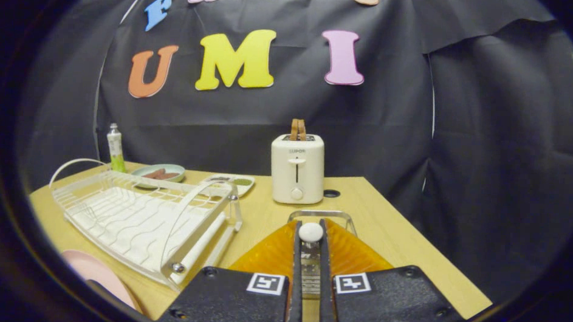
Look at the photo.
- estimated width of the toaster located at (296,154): 11.5 cm
